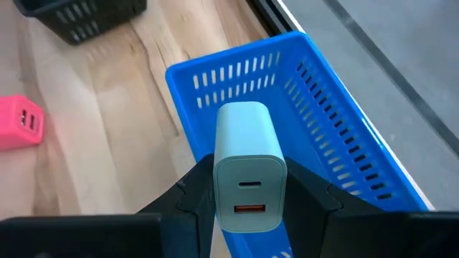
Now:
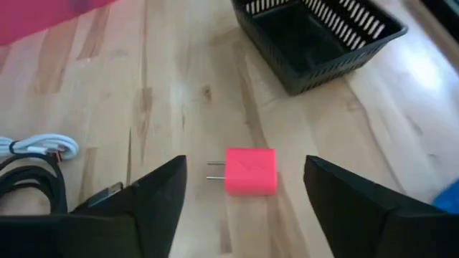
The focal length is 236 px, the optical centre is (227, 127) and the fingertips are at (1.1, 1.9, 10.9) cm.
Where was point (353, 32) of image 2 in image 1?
out of view
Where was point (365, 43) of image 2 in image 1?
out of view
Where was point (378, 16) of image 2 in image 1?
out of view
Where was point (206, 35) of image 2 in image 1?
out of view
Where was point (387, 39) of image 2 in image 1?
out of view
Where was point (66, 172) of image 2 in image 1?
out of view
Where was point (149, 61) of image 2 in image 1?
out of view
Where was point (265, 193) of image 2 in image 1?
[23, 144]
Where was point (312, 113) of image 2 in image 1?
[95, 61]
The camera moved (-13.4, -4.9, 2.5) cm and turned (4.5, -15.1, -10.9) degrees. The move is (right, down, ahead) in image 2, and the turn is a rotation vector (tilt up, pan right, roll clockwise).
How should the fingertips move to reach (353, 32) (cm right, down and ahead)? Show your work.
In image 1: out of view, so can't triangulate
Depth ≈ 24.1 cm
Right of the camera ≈ 13.1 cm
Down from the camera ≈ -9.8 cm
Offset = (right, down, depth) - fingertips = (13.1, -9.8, 24.1) - (1.1, 1.9, 10.9) = (12.0, -11.7, 13.2) cm
Would the fingertips close on that exact spot? no
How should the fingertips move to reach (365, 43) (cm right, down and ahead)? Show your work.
In image 1: out of view, so can't triangulate
Depth ≈ 23.2 cm
Right of the camera ≈ 13.8 cm
Down from the camera ≈ -8.4 cm
Offset = (right, down, depth) - fingertips = (13.8, -8.4, 23.2) - (1.1, 1.9, 10.9) = (12.7, -10.3, 12.3) cm
Would the fingertips close on that exact spot? no
